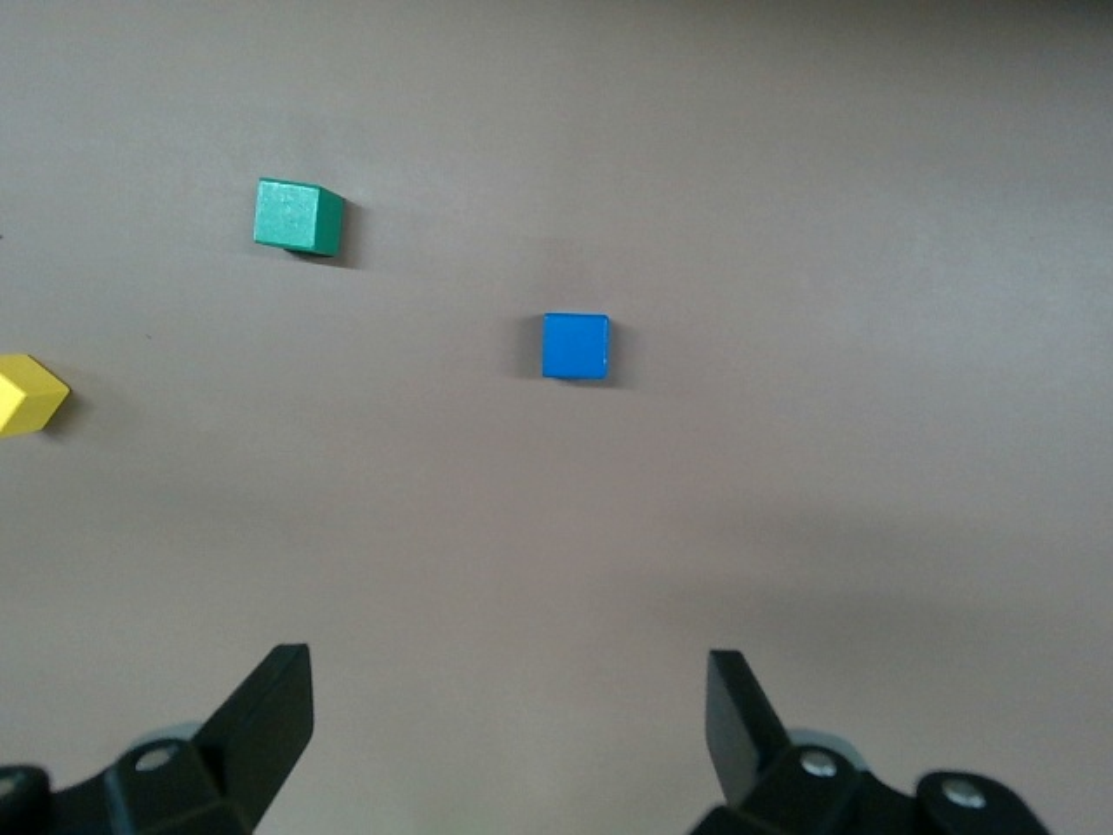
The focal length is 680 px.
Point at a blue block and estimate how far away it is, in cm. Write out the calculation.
Position in the image: (578, 338)
Edge pixels: (576, 313), (576, 378)
Apparent size = 378 − 313 = 65 px
True size ≈ 5.0 cm
Depth = focal length × true size / apparent size = 680 × 5.0 / 65 = 52.3 cm
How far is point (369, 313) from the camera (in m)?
0.573
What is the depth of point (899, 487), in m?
0.578
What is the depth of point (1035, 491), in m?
0.574
